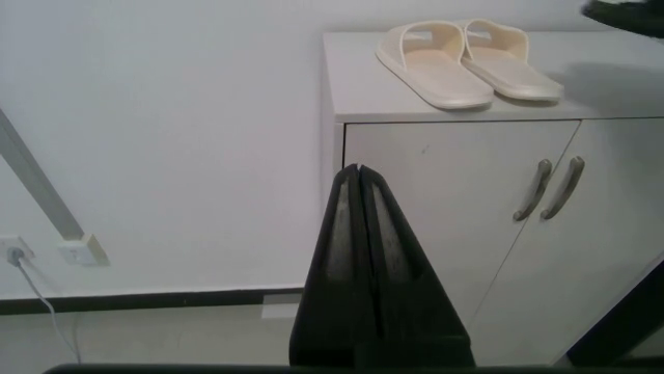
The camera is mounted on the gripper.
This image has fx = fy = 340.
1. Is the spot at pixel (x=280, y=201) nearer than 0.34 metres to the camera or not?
No
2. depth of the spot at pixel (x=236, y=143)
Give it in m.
Looking through the camera, the spot at pixel (x=236, y=143) is about 0.584 metres away.
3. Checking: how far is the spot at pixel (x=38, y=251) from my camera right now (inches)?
The spot at pixel (x=38, y=251) appears at a camera distance of 27.7 inches.
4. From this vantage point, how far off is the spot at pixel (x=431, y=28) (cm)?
The camera is separated from the spot at pixel (x=431, y=28) by 34.6 centimetres.
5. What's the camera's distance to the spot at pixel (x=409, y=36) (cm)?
The spot at pixel (x=409, y=36) sits 36.8 centimetres from the camera.
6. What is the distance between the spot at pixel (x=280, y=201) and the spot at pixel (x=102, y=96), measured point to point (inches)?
The real-world distance between the spot at pixel (x=280, y=201) and the spot at pixel (x=102, y=96) is approximately 13.4 inches.
